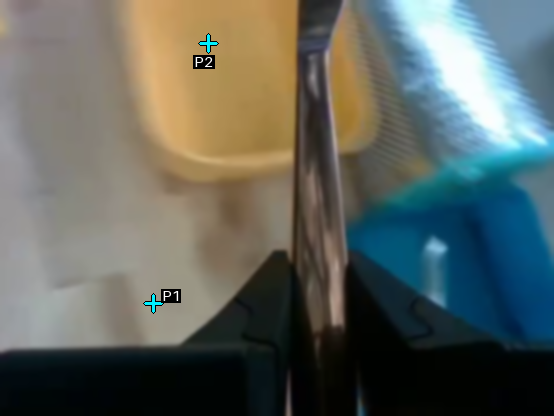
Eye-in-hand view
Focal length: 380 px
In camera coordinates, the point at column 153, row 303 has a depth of 24.5 cm.
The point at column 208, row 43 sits 30.0 cm from the camera.
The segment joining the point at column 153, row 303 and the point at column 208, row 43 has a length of 20.2 cm.
